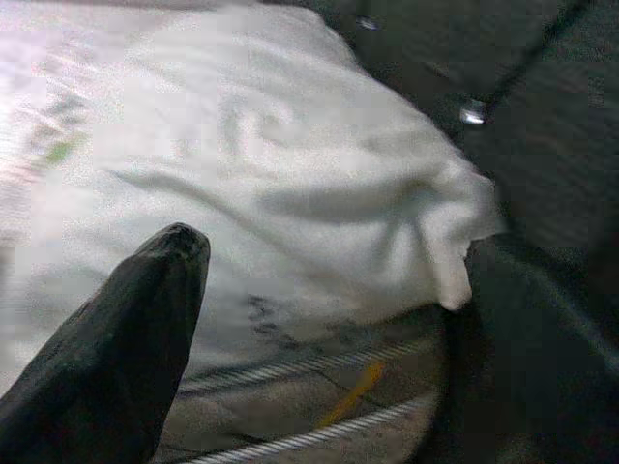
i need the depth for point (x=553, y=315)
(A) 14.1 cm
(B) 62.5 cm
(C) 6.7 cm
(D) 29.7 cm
(C) 6.7 cm
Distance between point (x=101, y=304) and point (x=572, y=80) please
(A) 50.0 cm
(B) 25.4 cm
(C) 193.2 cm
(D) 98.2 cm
(B) 25.4 cm
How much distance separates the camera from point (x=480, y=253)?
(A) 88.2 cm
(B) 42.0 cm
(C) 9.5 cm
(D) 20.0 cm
(C) 9.5 cm
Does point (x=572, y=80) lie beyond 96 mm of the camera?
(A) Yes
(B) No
(A) Yes
